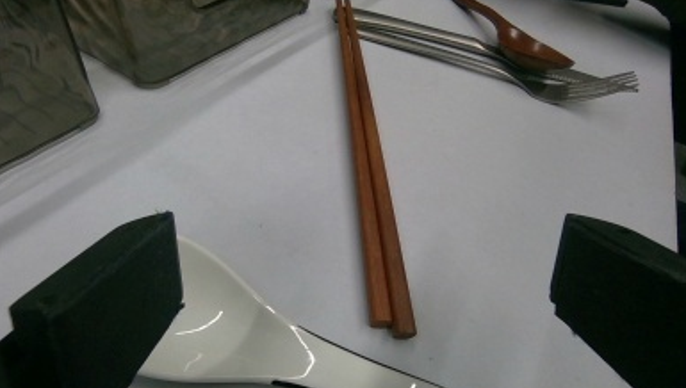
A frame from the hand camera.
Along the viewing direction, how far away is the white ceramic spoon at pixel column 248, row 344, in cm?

11.6 cm

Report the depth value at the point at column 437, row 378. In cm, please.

13.0 cm

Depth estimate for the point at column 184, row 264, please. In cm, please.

12.6 cm

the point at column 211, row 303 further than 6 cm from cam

yes

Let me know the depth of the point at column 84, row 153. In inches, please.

6.5 in

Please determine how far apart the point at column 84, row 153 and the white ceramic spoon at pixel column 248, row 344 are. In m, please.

0.117 m

